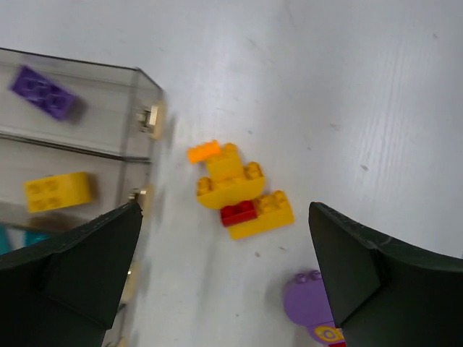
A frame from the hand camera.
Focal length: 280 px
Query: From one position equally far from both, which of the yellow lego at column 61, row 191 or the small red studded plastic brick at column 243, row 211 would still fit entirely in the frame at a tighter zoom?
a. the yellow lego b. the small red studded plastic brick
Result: b
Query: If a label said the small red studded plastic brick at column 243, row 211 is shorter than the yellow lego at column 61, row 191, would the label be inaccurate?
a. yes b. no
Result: b
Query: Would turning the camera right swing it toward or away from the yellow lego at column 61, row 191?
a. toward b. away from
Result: b
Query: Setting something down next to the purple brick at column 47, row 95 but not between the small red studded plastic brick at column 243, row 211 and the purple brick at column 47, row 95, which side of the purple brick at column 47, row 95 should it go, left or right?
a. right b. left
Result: b
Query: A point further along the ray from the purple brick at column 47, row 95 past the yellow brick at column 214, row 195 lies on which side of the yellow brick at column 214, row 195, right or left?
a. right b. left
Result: a
